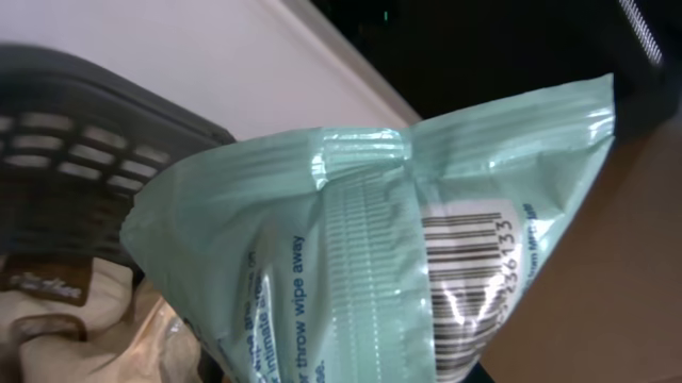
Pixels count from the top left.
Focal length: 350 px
Between the surface at 98,349 and the surface at 145,107, the more distant from the lens is the surface at 98,349.
The surface at 149,139 sits 27.5 cm from the camera.
The distance of the surface at 656,178 from the surface at 149,139 is about 80.0 cm.
The scene depth at the surface at 429,61 is 51.1 cm.
Looking through the camera, the surface at 656,178 is about 61.9 cm away.
As for the surface at 428,59 and the surface at 135,353, the farther away is the surface at 428,59.
Going straight from the surface at 429,61 to the surface at 145,107 covers 39.7 cm.
